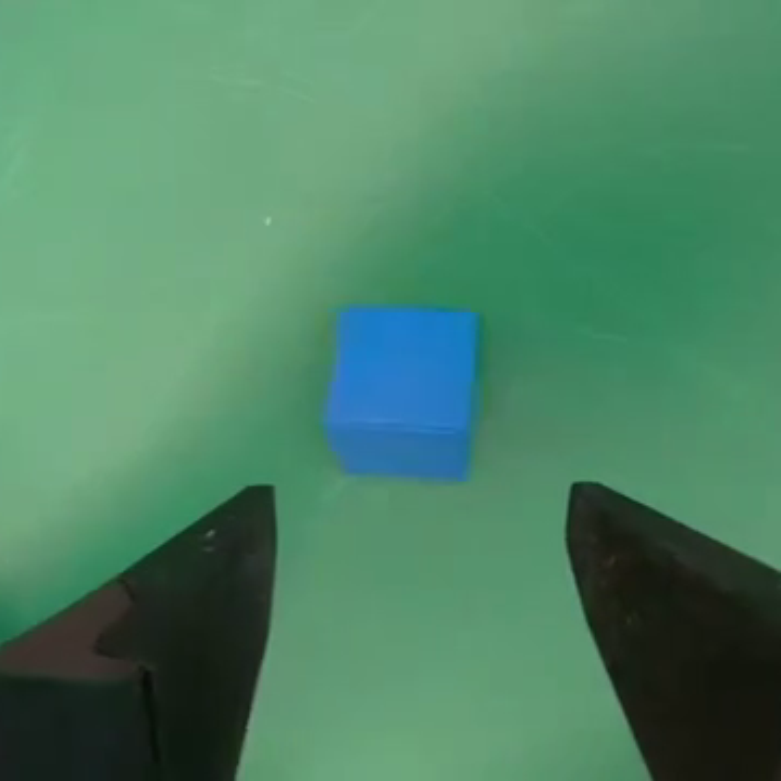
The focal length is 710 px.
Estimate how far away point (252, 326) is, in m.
0.150
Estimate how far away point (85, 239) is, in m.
0.151
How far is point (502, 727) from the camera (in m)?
0.171
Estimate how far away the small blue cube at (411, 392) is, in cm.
12.4
